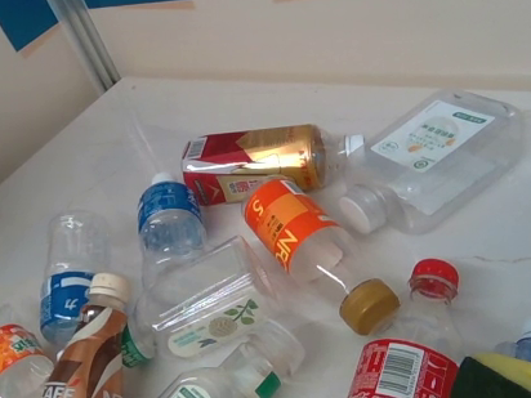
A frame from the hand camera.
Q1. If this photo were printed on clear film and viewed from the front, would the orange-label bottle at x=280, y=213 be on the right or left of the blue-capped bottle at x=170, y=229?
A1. Right.

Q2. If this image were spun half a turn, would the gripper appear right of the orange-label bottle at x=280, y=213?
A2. Yes.

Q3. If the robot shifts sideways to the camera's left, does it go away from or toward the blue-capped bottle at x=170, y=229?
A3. Toward.

